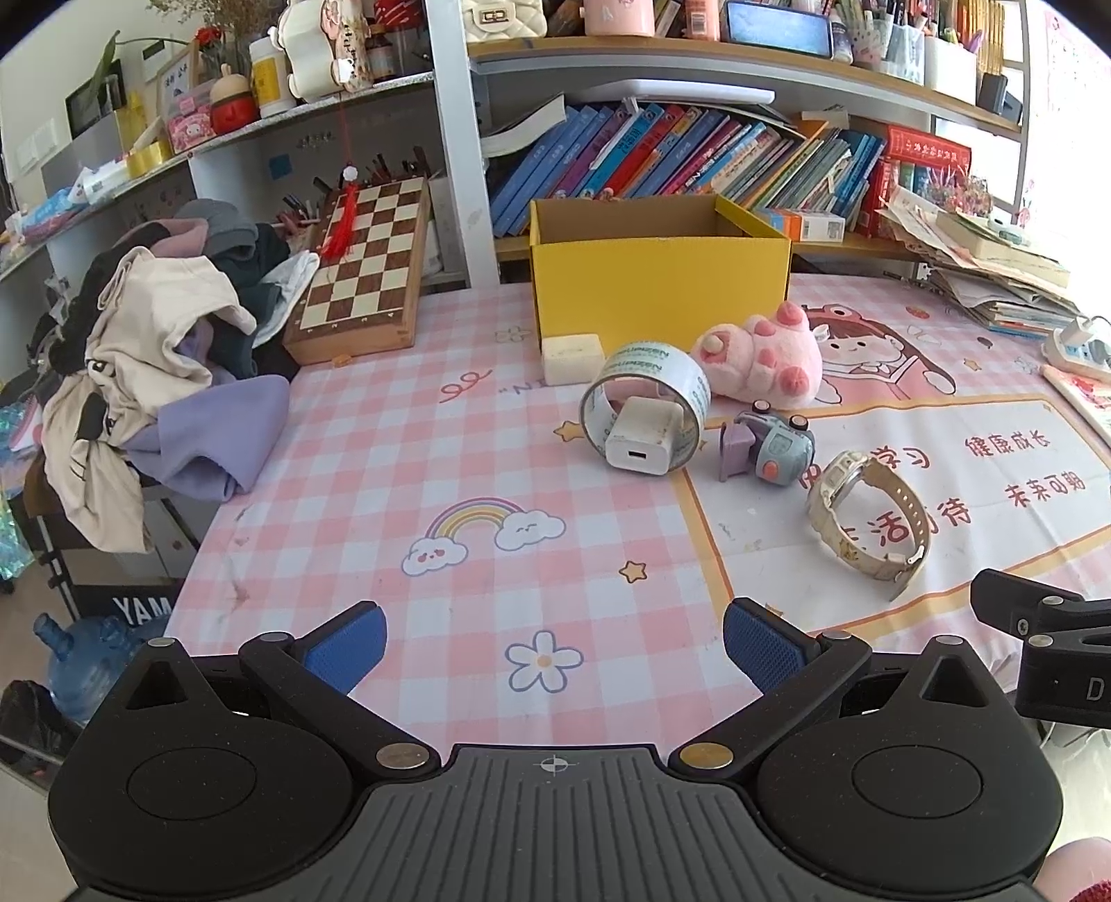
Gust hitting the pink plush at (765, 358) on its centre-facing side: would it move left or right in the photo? right
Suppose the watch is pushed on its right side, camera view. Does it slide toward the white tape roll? yes
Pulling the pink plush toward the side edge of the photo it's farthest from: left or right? left
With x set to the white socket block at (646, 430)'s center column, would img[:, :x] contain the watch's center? no
